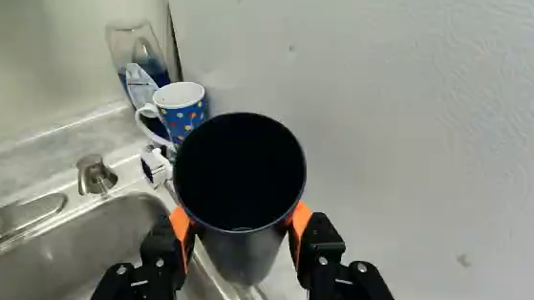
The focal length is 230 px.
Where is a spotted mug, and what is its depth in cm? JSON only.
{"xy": [180, 112], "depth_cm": 36.7}
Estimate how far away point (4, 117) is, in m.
0.377
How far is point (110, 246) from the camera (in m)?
0.451
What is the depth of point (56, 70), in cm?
38.7
